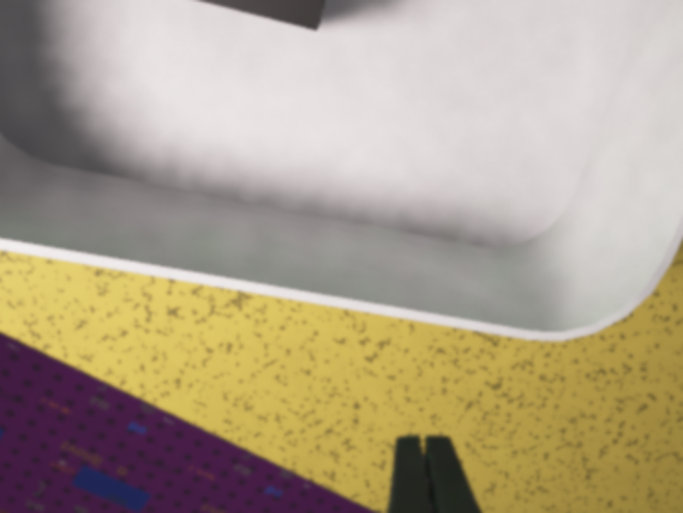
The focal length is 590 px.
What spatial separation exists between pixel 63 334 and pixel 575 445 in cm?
24.2

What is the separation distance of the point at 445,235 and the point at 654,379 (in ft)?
0.42

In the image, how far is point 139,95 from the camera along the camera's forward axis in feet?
0.70

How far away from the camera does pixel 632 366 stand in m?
0.26

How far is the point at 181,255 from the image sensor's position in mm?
173

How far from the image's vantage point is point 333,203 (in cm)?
22.9

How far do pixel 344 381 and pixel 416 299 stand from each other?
100 mm

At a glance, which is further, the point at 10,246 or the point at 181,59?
the point at 181,59

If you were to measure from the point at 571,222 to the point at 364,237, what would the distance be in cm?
8.0

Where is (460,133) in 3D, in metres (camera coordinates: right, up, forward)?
(0.045, 0.046, 0.219)

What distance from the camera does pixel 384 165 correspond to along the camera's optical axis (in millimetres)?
223

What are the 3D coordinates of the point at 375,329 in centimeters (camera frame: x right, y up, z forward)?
(1.5, -3.2, 25.5)

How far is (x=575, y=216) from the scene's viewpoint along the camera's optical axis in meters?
0.22

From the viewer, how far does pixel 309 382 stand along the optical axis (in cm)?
26.5

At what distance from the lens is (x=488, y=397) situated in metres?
0.27
